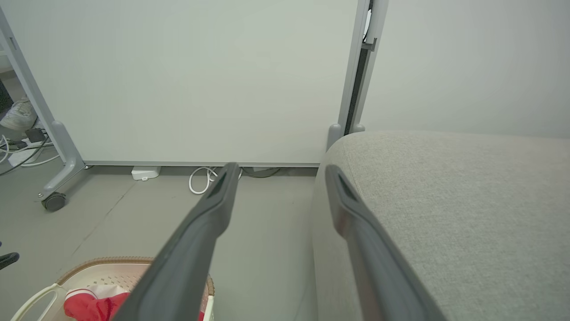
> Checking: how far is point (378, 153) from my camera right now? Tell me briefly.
In this image, the depth of point (378, 153) is roughly 0.367 meters.
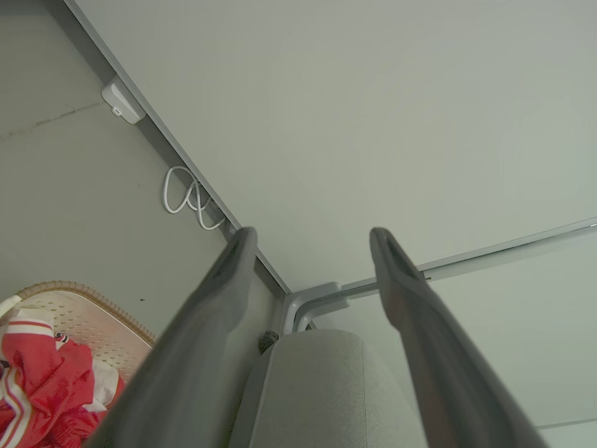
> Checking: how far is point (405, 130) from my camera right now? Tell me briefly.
In this image, the depth of point (405, 130) is roughly 0.629 meters.
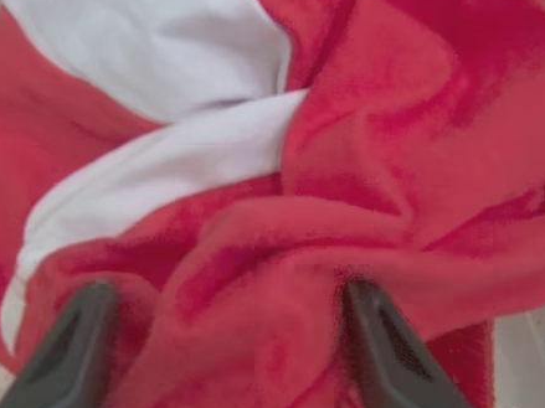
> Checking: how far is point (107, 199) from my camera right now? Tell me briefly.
In this image, the depth of point (107, 199) is roughly 0.116 meters.
